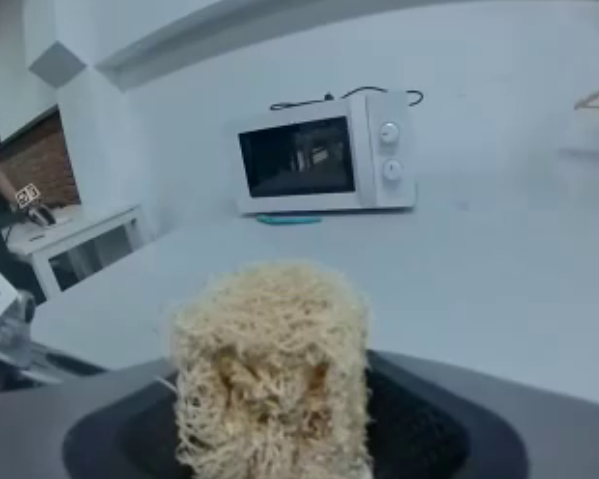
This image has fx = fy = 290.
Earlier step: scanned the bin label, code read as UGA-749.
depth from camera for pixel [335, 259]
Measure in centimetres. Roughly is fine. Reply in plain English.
In this image, the depth of pixel [335, 259] is roughly 46 centimetres.
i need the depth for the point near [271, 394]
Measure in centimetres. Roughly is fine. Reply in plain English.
As far as I can tell, the point near [271, 394] is 8 centimetres from the camera.
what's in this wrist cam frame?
A pale, stringy, block-shaped object is up close over a dark gripper, with a white surface, a microwave and a blue item behind it.
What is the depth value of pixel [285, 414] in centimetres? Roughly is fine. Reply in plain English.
From the lens, pixel [285, 414] is about 8 centimetres away.
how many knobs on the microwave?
Two knobs
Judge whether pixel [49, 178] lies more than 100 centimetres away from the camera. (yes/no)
yes
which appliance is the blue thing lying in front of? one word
Microwave
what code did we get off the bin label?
The bin label code was UGA-749.
